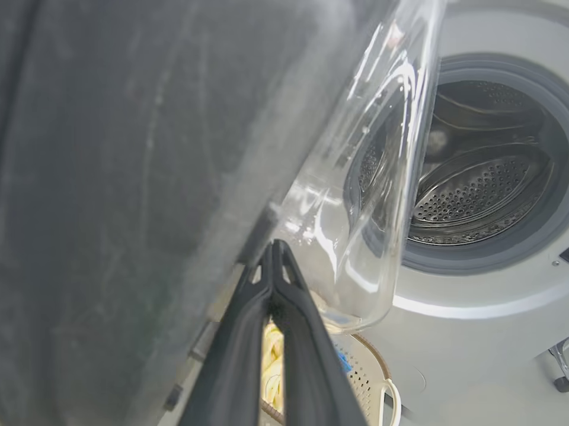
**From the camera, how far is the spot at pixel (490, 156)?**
Close to 17 inches.

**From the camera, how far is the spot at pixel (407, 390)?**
Close to 24 inches.

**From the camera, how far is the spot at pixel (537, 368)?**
Close to 39 inches.

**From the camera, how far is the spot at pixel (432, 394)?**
Close to 23 inches.

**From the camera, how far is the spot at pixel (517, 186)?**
Close to 17 inches.

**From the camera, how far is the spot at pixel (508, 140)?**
Close to 16 inches.

